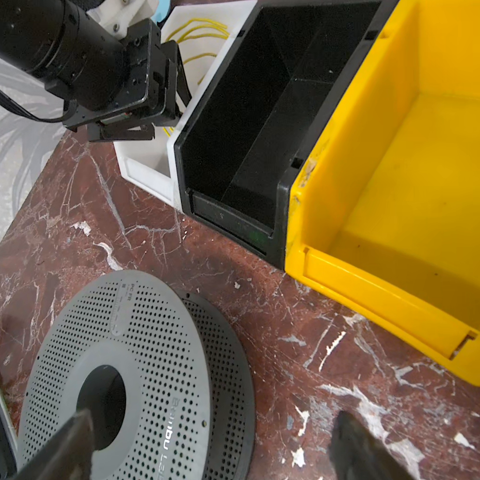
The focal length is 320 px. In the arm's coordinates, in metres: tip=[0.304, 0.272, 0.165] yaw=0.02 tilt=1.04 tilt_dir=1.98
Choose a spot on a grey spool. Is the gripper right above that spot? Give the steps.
Grey spool: pixel (159, 350)
Spot straight below the gripper: (330, 414)
Gap right in the image: about -0.096 m
Gap up in the image: about 0.040 m
Image right, in the arm's axes = (cos(yaw), sin(yaw)) = (cos(0.02), sin(0.02)) = (1.000, 0.020)
Image up, in the arm's axes = (-sin(yaw), cos(yaw)) = (-0.020, 1.000)
Move = gap right * image right + gap up * image up = -0.096 * (1.000, 0.020) + 0.040 * (-0.020, 1.000) = (-0.097, 0.038) m
Target = tip + move = (0.304, 0.272) + (-0.097, 0.038) = (0.207, 0.310) m
Distance to move = sqrt((-0.097)^2 + 0.038^2) = 0.104 m
Lined up (within 0.02 m)? 0.104 >= 0.02, so no
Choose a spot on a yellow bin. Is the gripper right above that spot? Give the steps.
Yellow bin: pixel (450, 180)
Spot straight below the gripper: (330, 414)
Gap right in the image: about 0.104 m
Gap up in the image: about 0.132 m
Image right, in the arm's axes = (cos(yaw), sin(yaw)) = (cos(0.02), sin(0.02)) = (1.000, 0.020)
Image up, in the arm's axes = (-sin(yaw), cos(yaw)) = (-0.020, 1.000)
Move = gap right * image right + gap up * image up = 0.104 * (1.000, 0.020) + 0.132 * (-0.020, 1.000) = (0.101, 0.134) m
Target = tip + move = (0.304, 0.272) + (0.101, 0.134) = (0.405, 0.406) m
Distance to move = sqrt(0.101^2 + 0.134^2) = 0.168 m
Lined up (within 0.02 m)? 0.168 >= 0.02, so no
